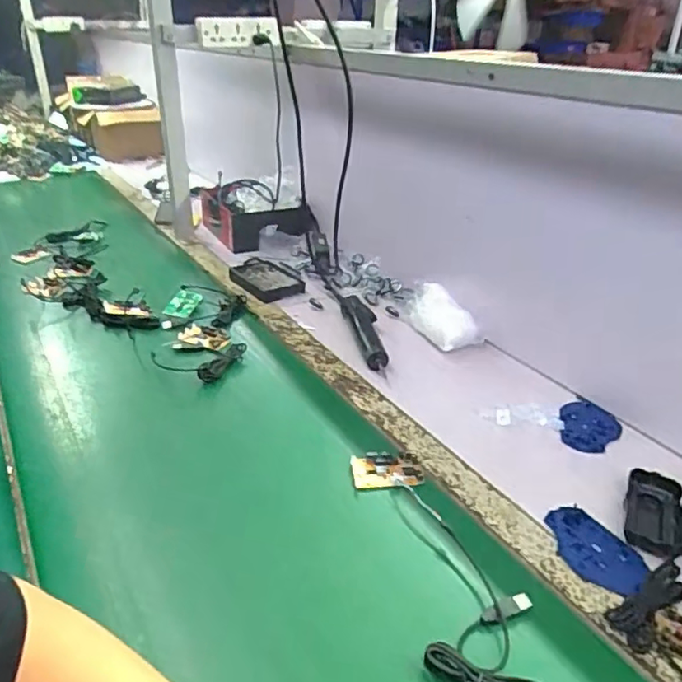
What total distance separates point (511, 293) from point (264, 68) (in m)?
0.89

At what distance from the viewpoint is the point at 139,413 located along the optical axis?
774 mm

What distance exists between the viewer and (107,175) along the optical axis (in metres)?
2.17

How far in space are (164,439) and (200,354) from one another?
21.2cm

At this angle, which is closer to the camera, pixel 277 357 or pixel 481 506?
pixel 481 506

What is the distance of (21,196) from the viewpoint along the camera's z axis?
84.55 inches

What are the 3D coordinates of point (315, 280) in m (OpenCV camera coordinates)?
(-0.054, -0.123, 1.183)

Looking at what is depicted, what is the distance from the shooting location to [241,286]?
45.81 inches

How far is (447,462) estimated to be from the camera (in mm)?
687

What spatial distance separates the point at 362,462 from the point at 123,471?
0.931 feet

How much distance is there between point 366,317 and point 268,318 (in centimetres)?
18.4

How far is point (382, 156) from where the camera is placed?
4.112 feet

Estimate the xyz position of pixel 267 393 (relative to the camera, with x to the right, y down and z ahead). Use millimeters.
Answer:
(-105, 74, 814)

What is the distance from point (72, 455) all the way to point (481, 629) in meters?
0.50

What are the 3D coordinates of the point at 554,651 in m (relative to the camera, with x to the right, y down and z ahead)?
(0.176, 0.256, 0.479)

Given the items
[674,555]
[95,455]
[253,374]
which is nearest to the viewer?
[674,555]

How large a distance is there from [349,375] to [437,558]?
34.8 cm

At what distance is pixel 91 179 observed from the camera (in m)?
2.17

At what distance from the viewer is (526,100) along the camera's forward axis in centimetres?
82.6

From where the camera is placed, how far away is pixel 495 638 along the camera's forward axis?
48.6 centimetres

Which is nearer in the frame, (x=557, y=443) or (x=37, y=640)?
(x=37, y=640)

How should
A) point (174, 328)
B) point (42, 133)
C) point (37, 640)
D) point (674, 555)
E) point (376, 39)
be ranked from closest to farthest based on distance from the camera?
point (37, 640), point (674, 555), point (174, 328), point (376, 39), point (42, 133)

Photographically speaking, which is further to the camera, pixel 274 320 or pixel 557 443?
pixel 274 320
